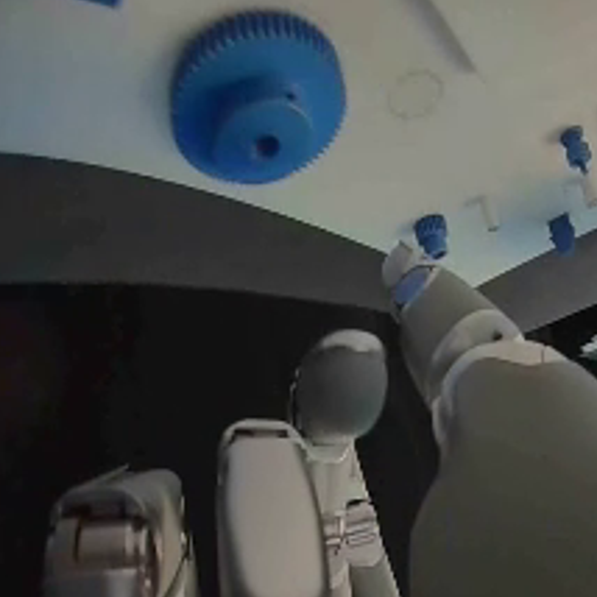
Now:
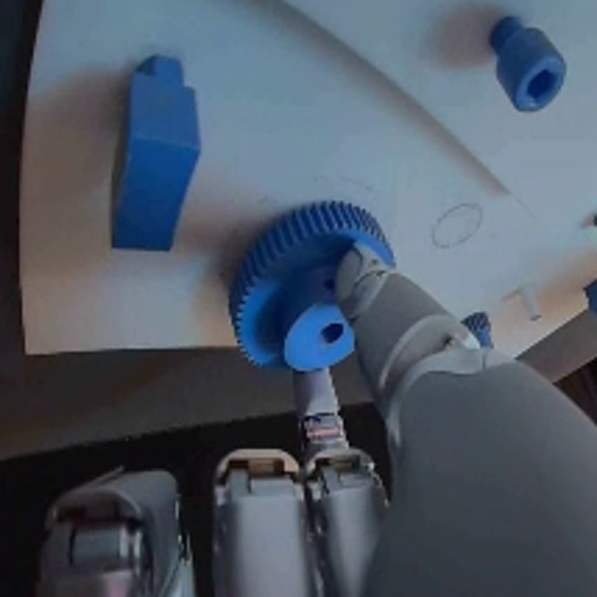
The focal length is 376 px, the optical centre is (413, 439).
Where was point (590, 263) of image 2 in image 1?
[555, 191]
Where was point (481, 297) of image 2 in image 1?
[440, 194]
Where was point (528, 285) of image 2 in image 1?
[488, 196]
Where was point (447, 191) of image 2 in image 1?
[406, 48]
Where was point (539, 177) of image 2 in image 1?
[502, 56]
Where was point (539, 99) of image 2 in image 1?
out of view
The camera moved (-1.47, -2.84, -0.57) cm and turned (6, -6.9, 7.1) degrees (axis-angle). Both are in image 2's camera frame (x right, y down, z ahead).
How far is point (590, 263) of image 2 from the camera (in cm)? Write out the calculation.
Same point in image 1: (555, 191)
Lens distortion: too large to triangulate
Depth by eye ≈ 23.9 cm
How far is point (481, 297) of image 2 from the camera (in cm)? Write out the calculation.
Same point in image 1: (440, 194)
Lens distortion: too large to triangulate
Depth by eye ≈ 21.7 cm
